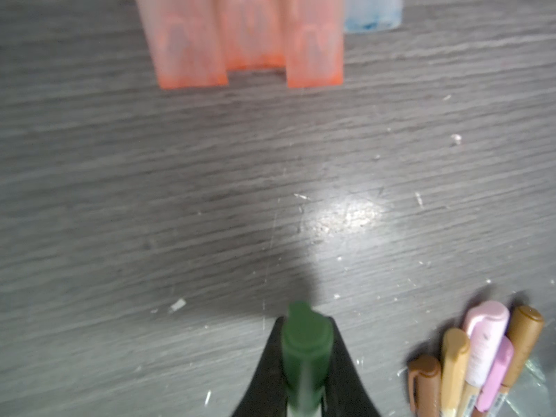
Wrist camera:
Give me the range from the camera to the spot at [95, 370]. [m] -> 0.104m
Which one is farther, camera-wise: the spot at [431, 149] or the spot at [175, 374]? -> The spot at [175, 374]
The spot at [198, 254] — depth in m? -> 0.087m
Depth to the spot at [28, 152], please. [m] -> 0.069m
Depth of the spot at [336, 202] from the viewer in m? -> 0.085m
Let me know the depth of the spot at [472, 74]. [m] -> 0.070m
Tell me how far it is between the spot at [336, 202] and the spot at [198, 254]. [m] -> 0.053m
